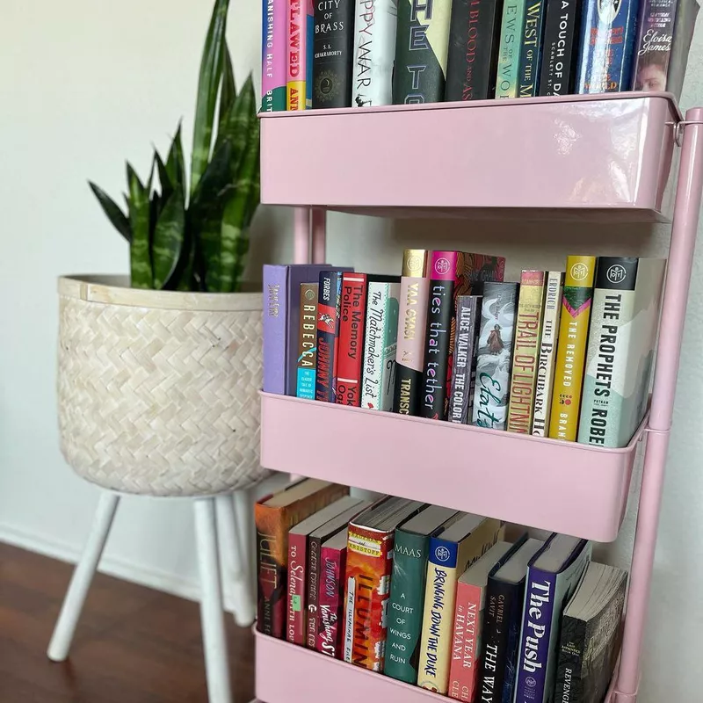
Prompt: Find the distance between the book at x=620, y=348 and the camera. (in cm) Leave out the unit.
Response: 121

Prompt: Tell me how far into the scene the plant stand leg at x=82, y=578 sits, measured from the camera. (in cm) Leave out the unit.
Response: 181

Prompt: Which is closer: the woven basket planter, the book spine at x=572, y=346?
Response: book spine

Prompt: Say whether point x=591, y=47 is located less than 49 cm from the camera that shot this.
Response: no

